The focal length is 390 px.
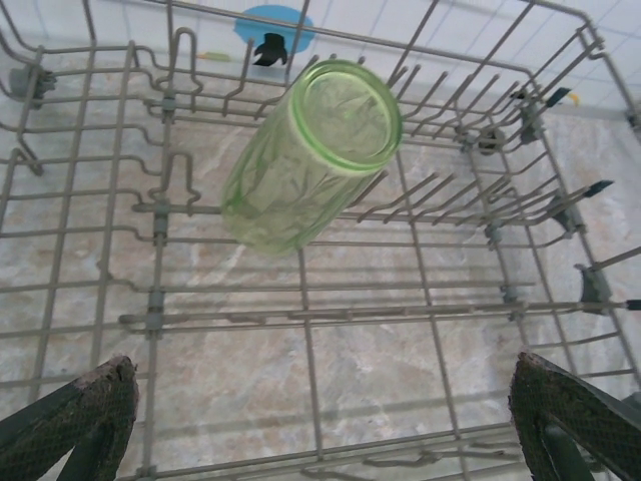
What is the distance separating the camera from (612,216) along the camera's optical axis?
510 millimetres

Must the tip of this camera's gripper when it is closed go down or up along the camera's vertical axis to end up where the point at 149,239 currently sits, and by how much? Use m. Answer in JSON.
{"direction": "up", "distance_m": 0.035}

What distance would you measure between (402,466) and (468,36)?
0.481 metres

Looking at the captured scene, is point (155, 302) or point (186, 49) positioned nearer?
point (155, 302)

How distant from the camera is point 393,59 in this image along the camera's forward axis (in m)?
0.495

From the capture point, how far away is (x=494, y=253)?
0.425m

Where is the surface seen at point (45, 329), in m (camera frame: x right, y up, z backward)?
(-0.194, -0.061, -0.275)

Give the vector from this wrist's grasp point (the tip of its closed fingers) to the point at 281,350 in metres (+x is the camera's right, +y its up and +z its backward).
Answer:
(-0.032, -0.054, -0.222)

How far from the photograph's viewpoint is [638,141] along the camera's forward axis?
23.85 inches

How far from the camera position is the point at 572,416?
73 mm

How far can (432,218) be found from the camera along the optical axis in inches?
16.18

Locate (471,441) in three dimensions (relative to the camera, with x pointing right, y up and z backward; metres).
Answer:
(0.126, -0.165, -0.323)

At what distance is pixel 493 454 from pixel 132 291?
12.86 inches

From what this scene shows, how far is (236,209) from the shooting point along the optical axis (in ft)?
0.871

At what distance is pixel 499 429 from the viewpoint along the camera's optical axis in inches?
13.43

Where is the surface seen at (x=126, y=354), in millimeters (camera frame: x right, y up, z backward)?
(-141, -82, -284)

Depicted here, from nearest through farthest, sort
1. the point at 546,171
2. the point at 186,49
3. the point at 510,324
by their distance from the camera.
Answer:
the point at 510,324
the point at 186,49
the point at 546,171

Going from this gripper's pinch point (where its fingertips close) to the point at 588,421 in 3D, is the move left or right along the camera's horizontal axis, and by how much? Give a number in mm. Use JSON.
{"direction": "right", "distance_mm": 46}

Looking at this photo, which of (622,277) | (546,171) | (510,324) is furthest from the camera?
(546,171)

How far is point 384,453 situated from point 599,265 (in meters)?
0.245

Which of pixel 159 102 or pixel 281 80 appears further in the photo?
pixel 281 80

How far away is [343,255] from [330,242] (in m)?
0.017

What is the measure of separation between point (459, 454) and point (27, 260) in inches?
14.72

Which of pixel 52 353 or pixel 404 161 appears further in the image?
pixel 404 161

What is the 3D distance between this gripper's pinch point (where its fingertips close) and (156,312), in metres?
0.209

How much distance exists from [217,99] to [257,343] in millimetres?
254

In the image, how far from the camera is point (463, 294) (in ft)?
1.283
